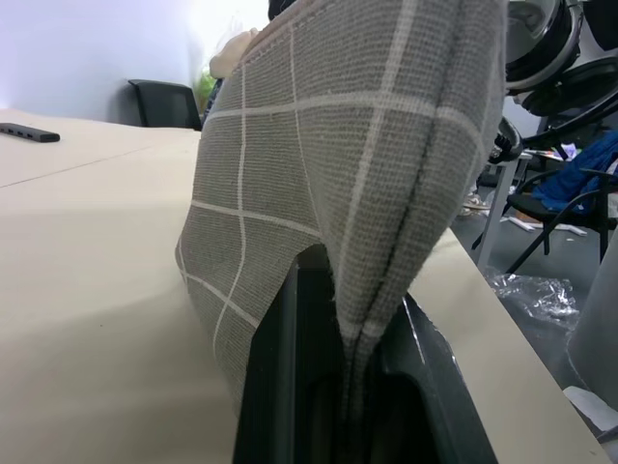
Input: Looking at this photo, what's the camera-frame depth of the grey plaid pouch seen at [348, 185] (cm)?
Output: 6.4 cm
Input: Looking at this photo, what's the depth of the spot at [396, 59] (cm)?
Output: 6.3 cm
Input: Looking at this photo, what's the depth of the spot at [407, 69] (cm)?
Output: 6.1 cm
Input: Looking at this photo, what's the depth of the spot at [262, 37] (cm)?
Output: 13.4 cm
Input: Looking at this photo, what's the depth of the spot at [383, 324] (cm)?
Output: 6.1 cm
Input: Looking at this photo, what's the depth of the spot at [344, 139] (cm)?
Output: 6.7 cm
